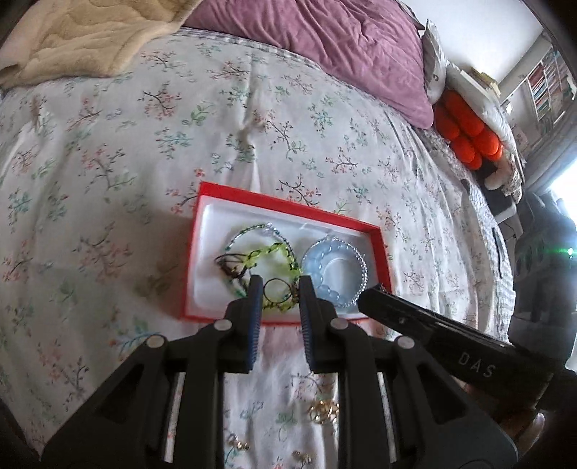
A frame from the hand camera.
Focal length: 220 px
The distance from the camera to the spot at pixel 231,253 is 15.2 cm.
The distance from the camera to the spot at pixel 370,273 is 20.1 cm.
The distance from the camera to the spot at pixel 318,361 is 6.4 cm.
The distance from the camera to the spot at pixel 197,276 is 13.2 cm.
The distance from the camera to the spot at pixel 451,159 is 55.3 cm.
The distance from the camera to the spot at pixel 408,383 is 4.6 cm.
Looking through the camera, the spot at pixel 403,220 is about 32.1 cm away.
